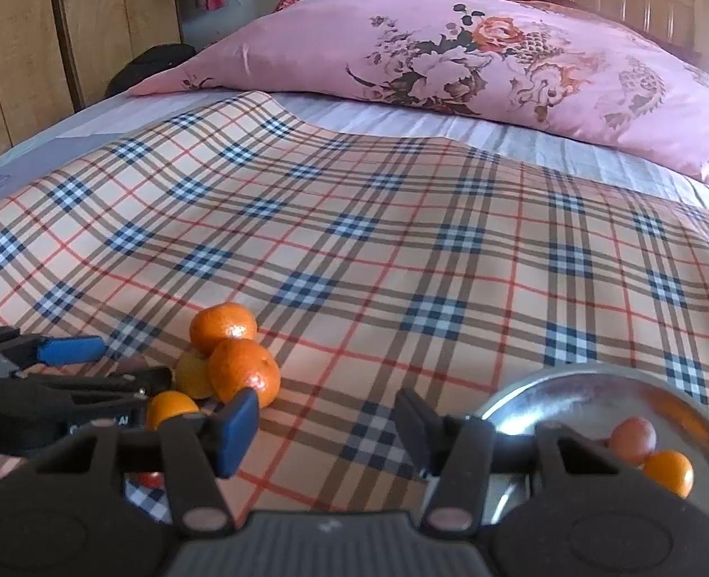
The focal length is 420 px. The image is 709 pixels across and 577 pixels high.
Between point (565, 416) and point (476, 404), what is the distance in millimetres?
54

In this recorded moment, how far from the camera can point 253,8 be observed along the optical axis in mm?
1870

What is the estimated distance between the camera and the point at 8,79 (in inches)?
42.91

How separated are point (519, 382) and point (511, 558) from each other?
17.7 centimetres

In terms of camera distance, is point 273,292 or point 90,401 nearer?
point 90,401

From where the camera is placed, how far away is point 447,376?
0.248m

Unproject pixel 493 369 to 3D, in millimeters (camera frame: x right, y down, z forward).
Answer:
(88, 50, 249)

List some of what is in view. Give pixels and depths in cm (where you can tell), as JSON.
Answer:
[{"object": "metal plate", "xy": [554, 400], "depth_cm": 20.8}, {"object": "pink floral pillow", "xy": [498, 64], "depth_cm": 61.0}, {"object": "reddish fruit", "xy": [633, 436], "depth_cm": 18.1}, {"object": "small red fruit", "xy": [146, 478]}, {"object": "small orange", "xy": [669, 472], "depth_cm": 16.1}]

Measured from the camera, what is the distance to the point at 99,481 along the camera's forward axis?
0.057 metres

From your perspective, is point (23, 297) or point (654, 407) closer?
point (654, 407)

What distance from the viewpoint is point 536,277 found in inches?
12.36

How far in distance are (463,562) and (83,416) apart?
0.167 m

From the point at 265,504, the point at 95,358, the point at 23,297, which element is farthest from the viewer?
the point at 23,297

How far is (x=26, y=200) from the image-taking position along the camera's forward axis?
13.34 inches

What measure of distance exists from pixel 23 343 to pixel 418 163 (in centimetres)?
44.4

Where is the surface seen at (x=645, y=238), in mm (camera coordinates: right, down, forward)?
(297, -53, 346)

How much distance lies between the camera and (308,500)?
0.625ft

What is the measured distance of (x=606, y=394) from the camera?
0.208m
